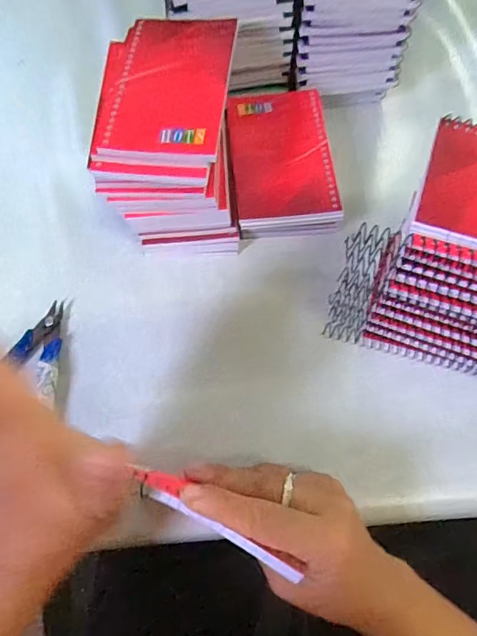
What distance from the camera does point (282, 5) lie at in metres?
0.344

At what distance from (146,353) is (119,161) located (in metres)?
0.144

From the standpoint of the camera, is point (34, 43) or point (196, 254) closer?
point (196, 254)

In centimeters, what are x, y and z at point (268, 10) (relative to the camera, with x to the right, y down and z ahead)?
(2.4, -24.0, 34.5)

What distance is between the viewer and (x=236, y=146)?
0.373 metres

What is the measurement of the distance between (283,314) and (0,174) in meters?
0.308

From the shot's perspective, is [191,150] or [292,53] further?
[292,53]

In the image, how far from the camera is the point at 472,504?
29.8 cm

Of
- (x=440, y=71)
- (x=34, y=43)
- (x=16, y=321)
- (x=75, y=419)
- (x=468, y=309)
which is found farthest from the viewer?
(x=34, y=43)

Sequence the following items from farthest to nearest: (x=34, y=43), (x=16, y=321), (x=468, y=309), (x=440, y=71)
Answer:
(x=34, y=43)
(x=440, y=71)
(x=16, y=321)
(x=468, y=309)

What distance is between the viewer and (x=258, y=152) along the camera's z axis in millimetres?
371

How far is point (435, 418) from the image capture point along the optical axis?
0.320 meters

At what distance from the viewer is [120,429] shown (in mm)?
319

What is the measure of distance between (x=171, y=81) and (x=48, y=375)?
23.1cm

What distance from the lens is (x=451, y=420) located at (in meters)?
0.319

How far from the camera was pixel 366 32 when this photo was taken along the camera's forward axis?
1.196 ft

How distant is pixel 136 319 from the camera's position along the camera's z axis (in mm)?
363

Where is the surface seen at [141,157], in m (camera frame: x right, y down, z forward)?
(-0.065, -0.107, 0.295)

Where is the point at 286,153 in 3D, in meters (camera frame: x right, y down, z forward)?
(0.040, -0.137, 0.367)

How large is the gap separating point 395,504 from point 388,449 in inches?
1.42

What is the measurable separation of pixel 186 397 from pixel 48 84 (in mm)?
376

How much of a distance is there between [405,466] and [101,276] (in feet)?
0.918

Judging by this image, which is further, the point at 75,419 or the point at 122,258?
the point at 122,258
